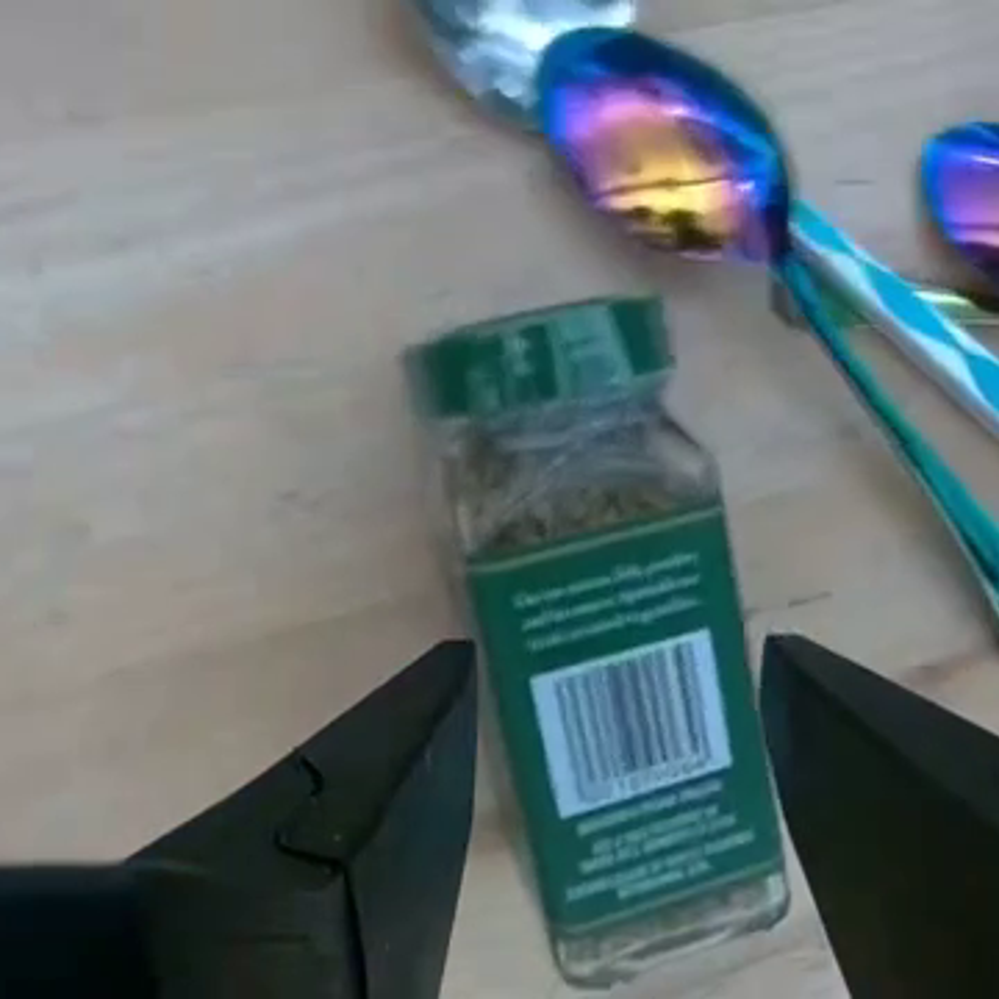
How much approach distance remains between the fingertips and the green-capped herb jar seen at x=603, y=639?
Approximately 2.5 cm.
